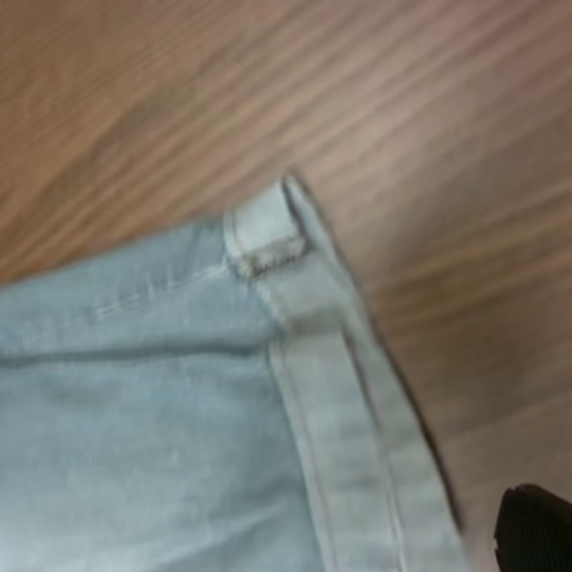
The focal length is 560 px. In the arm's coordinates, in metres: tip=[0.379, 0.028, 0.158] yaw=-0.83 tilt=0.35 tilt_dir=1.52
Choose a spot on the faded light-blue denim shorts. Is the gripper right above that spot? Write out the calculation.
Faded light-blue denim shorts: at (154, 398)
Where the gripper would land: (327, 323)
Offset right in the image ≈ -0.086 m
Offset up in the image ≈ -0.045 m
Image right, in the arm's axes = (cos(yaw), sin(yaw)) = (cos(-0.83), sin(-0.83)) = (0.675, -0.738)
Image up, in the arm's axes = (-sin(yaw), cos(yaw)) = (0.738, 0.675)
Move = offset right × image right + offset up × image up = -0.086 × (0.675, -0.738) + (-0.045) × (0.738, 0.675) = (-0.091, 0.033) m
New position = tip + move = (0.379, 0.028) + (-0.091, 0.033) = (0.288, 0.061) m
Distance to move = √((-0.091)² + 0.033²) = 0.097 m
Lined up (within 0.02 m)? 0.097 ≥ 0.02, so no
